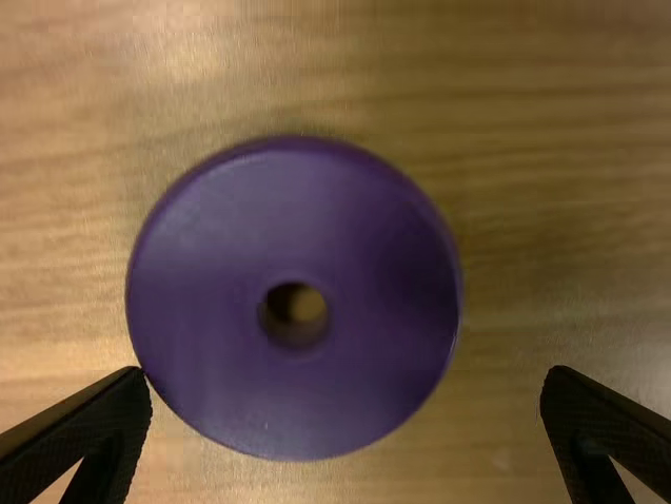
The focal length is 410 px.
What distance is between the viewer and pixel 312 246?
0.270 feet

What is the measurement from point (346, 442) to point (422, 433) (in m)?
0.032

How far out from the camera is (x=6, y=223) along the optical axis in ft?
0.325

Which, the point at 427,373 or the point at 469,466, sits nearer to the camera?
the point at 427,373

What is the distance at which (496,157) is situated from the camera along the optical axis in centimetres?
9.9

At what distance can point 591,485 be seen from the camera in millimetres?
66

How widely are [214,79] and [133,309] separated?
0.053m

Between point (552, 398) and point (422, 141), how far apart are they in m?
0.061

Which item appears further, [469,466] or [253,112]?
[469,466]

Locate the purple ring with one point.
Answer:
(296, 389)

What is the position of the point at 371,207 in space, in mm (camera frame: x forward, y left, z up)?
(81, -7, 9)

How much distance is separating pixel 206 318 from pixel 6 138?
2.52 inches

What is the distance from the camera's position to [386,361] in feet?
0.295

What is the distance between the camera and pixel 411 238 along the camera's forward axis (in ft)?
0.273

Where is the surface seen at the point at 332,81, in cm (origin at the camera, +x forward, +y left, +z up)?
(9.3, 0.1, 3.9)

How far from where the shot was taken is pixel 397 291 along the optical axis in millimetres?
86

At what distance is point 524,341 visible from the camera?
11.1 cm
